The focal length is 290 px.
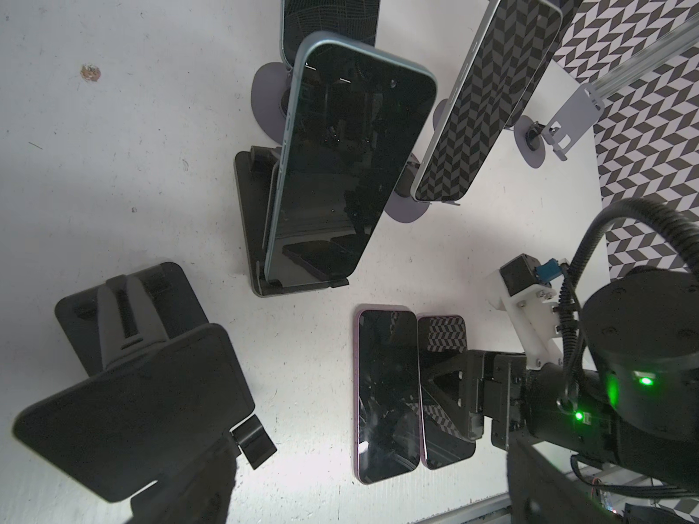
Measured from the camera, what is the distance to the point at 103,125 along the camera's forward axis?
225 millimetres

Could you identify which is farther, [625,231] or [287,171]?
[625,231]

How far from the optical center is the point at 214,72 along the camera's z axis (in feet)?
0.891

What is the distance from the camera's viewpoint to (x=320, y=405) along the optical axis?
0.818 ft

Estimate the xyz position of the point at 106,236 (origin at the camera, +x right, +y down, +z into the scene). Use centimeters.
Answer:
(-16.4, -1.5, 21.0)

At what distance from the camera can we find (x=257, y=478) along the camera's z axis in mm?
216

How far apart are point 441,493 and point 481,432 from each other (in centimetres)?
12.5

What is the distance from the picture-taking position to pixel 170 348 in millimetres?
118

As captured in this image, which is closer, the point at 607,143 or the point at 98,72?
the point at 98,72

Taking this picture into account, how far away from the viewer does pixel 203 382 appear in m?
0.134

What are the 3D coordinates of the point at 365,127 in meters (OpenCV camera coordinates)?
(0.009, -0.062, 0.150)

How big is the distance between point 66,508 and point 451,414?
0.260m

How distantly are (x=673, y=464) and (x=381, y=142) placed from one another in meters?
0.229

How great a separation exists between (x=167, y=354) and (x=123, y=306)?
7.4cm

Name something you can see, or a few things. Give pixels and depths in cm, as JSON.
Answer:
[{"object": "black plate stand", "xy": [248, 217], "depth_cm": 24.9}]

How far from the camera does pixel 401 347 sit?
0.293 meters

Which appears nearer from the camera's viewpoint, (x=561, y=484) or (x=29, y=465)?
(x=561, y=484)

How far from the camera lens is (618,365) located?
141mm
